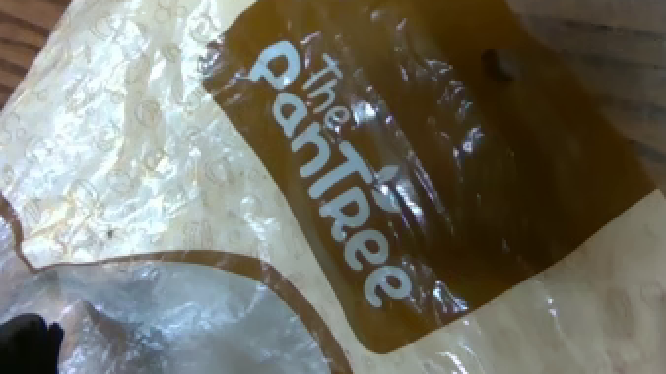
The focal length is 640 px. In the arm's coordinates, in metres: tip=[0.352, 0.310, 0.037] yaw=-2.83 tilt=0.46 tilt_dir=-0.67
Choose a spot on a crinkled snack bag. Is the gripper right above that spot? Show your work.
Crinkled snack bag: at (298, 182)
Where the gripper would land: (432, 296)
Error right in the picture: about -0.026 m
Error up in the picture: about 0.020 m
Picture right, in the arm's axes = (cos(yaw), sin(yaw)) = (cos(-2.83), sin(-2.83)) = (-0.952, -0.307)
Picture up, in the arm's axes = (-sin(yaw), cos(yaw)) = (0.307, -0.952)
Move = error right * picture right + error up * picture up = -0.026 * (-0.952, -0.307) + 0.020 * (0.307, -0.952) = (0.031, -0.011) m
Goal = tip + move = (0.352, 0.310) + (0.031, -0.011) = (0.383, 0.299) m
Length of the move = sqrt(0.031^2 + (-0.011)^2) = 0.033 m
Lined up (within 0.02 m)? 0.033 >= 0.02, so no
